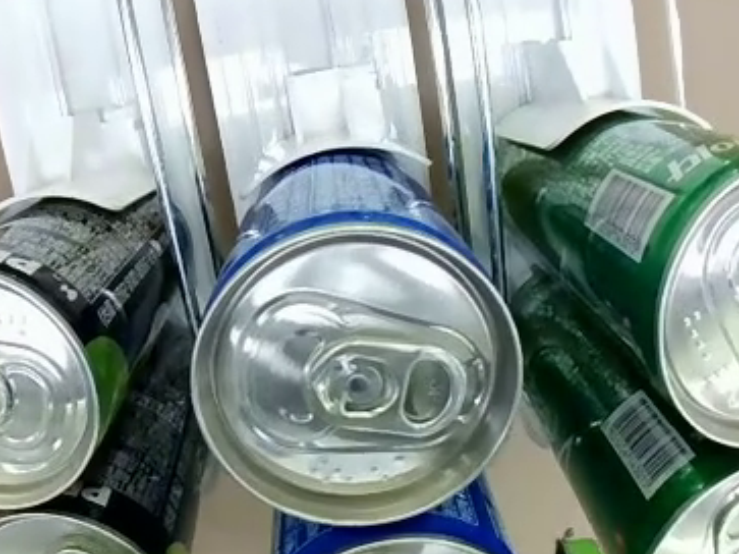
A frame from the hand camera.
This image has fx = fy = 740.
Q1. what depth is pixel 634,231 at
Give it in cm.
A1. 12.5 cm

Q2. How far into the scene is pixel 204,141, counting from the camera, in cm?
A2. 23.0 cm

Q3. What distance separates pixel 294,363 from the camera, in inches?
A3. 4.4 in

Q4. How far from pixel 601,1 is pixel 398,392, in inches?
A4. 6.8 in

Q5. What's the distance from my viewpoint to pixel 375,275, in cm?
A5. 11.0 cm

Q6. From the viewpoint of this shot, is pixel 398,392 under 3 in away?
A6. No

